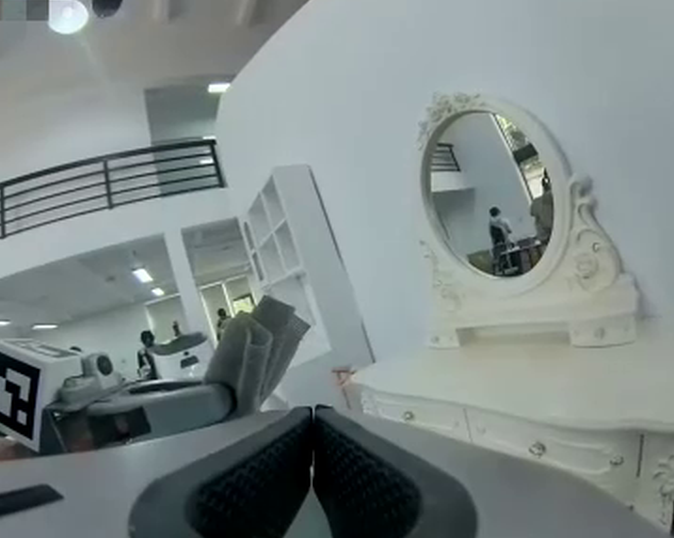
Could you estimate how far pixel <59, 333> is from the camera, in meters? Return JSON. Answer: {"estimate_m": 3.630}
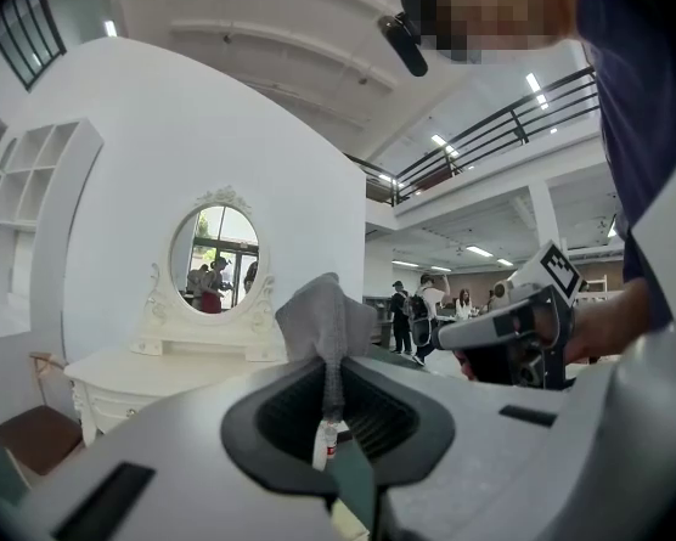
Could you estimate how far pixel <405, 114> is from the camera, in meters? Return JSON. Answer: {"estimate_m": 3.176}
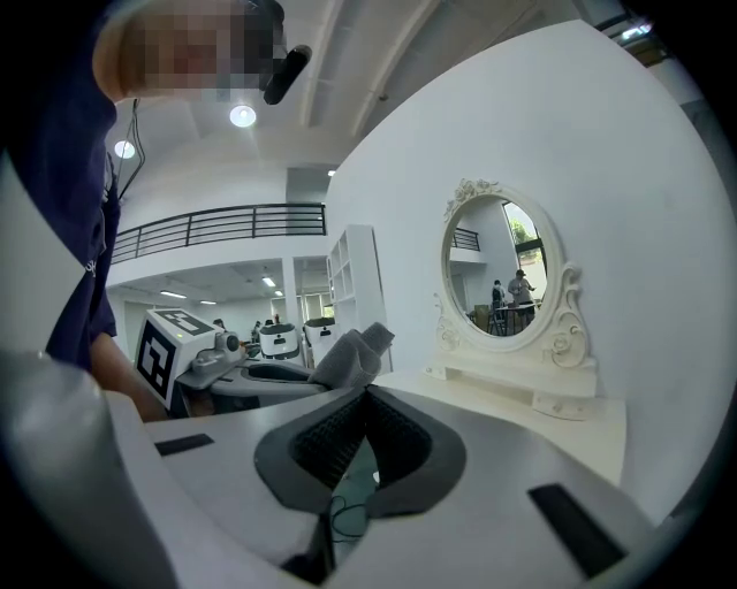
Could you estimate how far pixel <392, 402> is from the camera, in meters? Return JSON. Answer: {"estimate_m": 0.087}
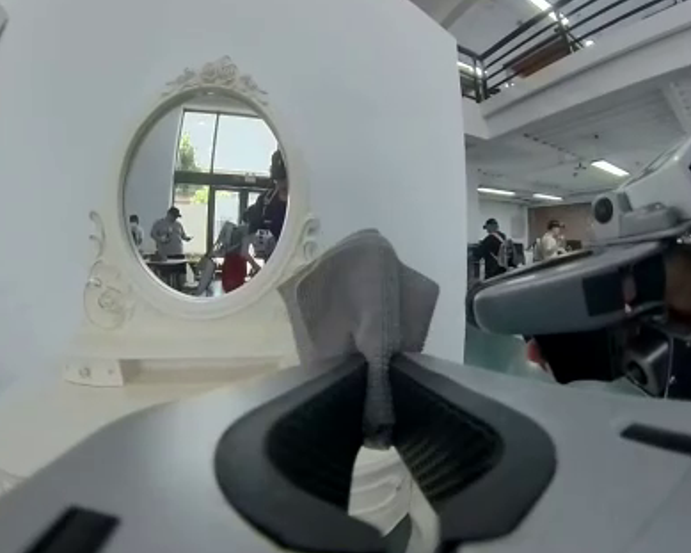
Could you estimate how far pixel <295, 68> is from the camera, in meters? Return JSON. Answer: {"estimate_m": 0.650}
